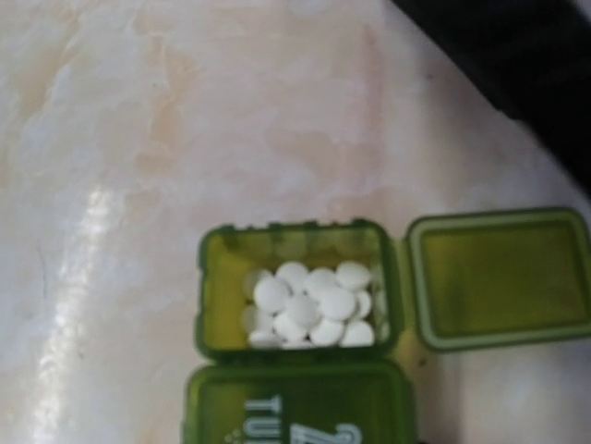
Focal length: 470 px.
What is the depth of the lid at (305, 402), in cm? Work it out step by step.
True span: about 4.0 cm
Endpoints: (186, 402), (412, 402)
Span in the image = 412 - 186 = 226 px
Distance from the camera = focal length * true span / span in the image = 470 * 4.0 / 226 = 8.3 cm
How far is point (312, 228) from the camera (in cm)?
9.6
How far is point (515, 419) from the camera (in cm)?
9.9
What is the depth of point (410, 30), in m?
0.15
